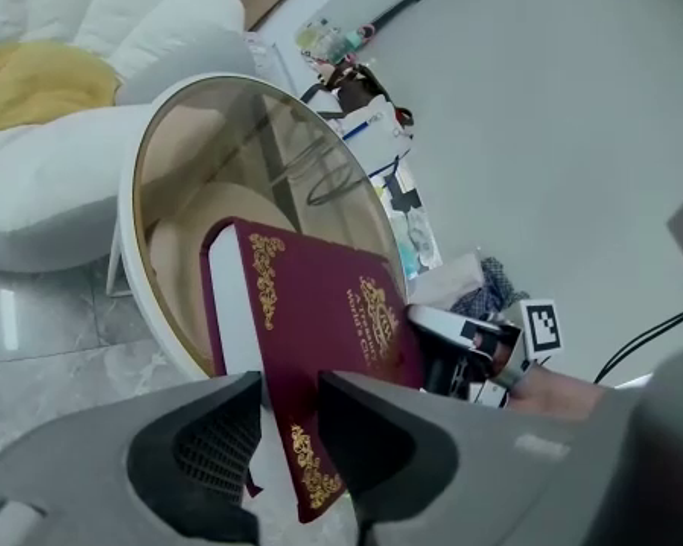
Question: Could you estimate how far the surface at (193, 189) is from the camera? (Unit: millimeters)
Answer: It's roughly 417 mm from the lens.

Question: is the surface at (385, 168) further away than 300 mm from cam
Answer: Yes.

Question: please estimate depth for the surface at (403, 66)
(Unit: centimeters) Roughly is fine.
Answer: I'd estimate 80 cm.

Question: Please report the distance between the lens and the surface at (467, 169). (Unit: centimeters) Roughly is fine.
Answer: 74 cm, roughly.

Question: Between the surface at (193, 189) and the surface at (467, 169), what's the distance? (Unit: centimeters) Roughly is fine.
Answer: 85 cm

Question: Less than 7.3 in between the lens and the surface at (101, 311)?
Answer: No.

